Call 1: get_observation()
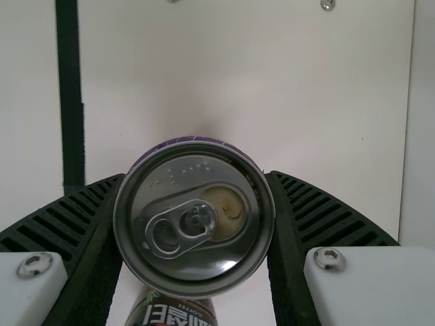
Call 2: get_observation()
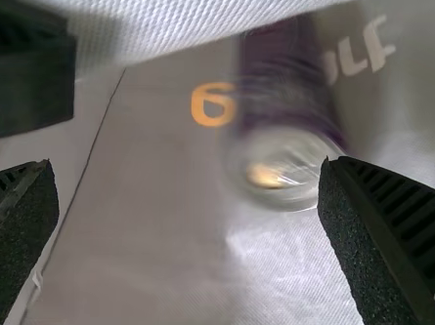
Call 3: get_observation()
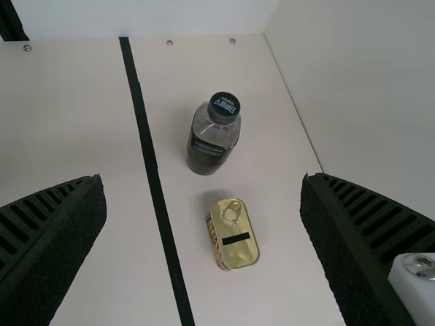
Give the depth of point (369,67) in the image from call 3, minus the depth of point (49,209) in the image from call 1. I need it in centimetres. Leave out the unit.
33.2
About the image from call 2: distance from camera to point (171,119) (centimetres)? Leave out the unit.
28.3
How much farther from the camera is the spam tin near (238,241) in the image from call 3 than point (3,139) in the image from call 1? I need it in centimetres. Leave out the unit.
18.4
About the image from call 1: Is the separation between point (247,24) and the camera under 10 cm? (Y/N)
N
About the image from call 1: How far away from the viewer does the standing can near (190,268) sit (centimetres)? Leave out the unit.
9.0
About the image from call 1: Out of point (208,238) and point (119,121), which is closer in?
point (208,238)
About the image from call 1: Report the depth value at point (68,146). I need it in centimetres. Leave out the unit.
23.0
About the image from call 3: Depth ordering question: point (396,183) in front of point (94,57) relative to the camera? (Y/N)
Y
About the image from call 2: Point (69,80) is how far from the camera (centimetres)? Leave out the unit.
8.3
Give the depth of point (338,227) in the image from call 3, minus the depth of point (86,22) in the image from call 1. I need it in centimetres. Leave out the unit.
-14.3
